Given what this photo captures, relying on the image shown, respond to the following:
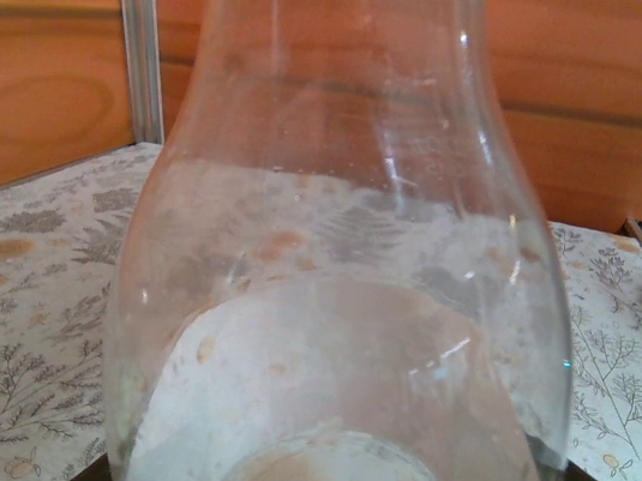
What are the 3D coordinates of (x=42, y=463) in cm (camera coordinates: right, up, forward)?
(-14.0, -11.2, 22.9)

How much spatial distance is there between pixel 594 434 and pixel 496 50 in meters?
0.466

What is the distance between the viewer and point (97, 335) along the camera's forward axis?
321 millimetres

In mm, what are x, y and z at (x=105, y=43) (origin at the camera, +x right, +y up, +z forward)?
(-317, 289, 693)

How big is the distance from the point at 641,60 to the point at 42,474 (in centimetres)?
67.7

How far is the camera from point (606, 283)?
45.3 cm

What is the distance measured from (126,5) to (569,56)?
61.4 cm

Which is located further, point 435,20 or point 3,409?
point 435,20

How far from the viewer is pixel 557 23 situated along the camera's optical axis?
1.806 ft

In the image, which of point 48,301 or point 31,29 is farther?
point 31,29

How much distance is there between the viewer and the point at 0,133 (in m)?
0.573

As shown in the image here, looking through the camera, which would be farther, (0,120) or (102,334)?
(0,120)

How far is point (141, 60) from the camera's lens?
0.736 m

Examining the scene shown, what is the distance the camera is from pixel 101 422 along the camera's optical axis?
25.6 centimetres

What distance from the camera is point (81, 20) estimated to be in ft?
2.123

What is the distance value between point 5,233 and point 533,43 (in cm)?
61.3

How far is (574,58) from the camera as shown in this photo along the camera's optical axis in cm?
55.9
